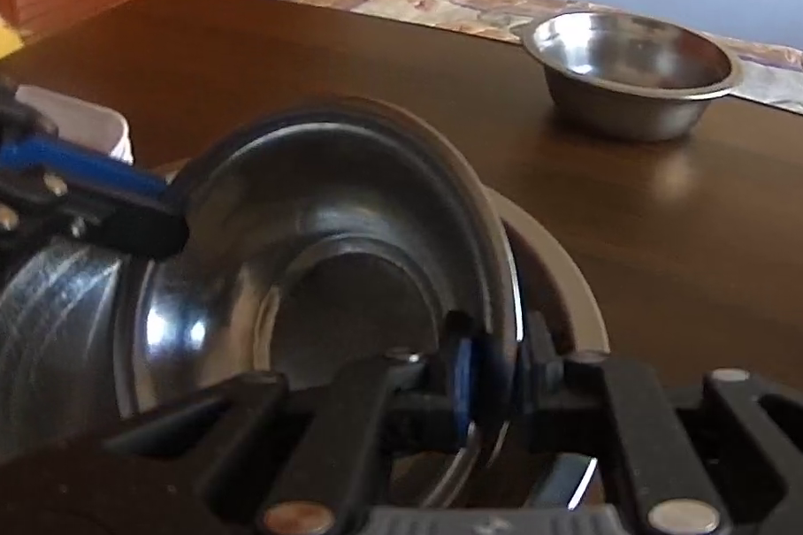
Query: Grasp planning: width of the steel bowl at pixel column 626, row 55, in cm?
Result: Somewhere near 10.3 cm.
Query: what depth is the steel bowl at pixel column 626, row 55 at
In cm, please.
Result: Looks like 39.8 cm.
